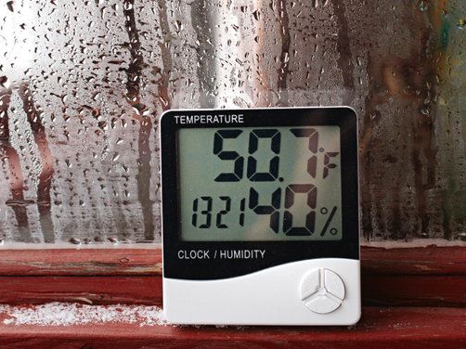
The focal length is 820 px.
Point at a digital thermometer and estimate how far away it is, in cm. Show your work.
Location: (261, 216)
Opposite edges: (250, 110), (270, 324)
Apparent size = sqrt((270 - 250)**2 + (324 - 110)**2) = 215 px
Physical size ~ 10.2 cm
Depth = focal length * physical size / apparent size = 820 * 10.2 / 215 = 38.9 cm
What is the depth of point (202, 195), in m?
0.395
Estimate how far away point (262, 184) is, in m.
0.393
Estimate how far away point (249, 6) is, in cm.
42.7
